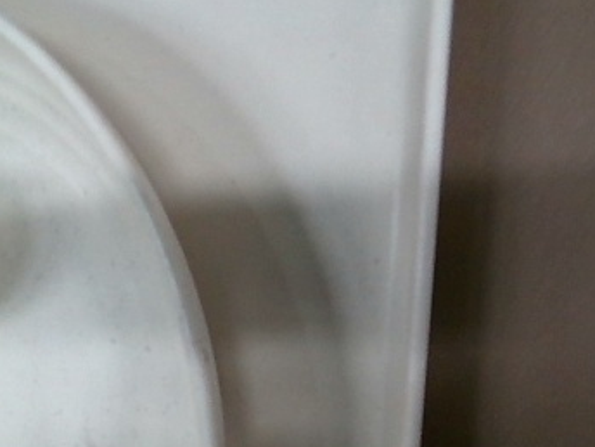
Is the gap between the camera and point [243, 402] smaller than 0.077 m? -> nope
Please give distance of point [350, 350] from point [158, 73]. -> About 0.071 m, straight-line.
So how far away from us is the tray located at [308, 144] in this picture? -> That's 0.132 m.
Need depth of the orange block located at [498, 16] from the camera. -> This image doesn't seem to have an orange block in it.
